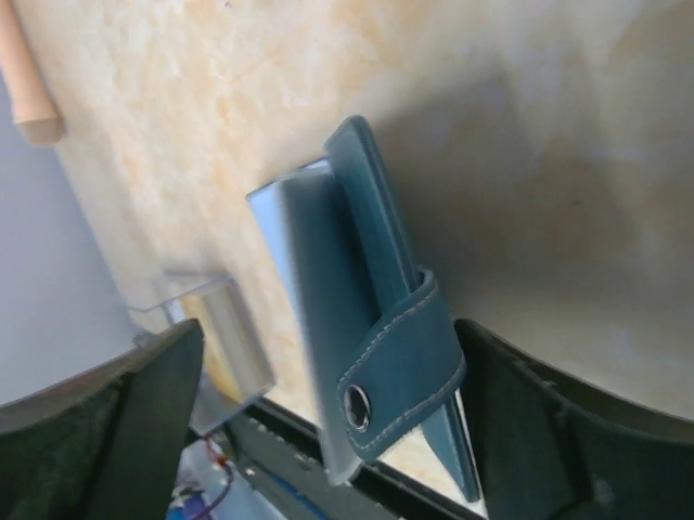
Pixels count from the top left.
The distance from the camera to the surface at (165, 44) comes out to 10.7 inches.
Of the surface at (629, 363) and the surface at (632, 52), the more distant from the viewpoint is the surface at (629, 363).
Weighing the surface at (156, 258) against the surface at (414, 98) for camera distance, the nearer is the surface at (414, 98).
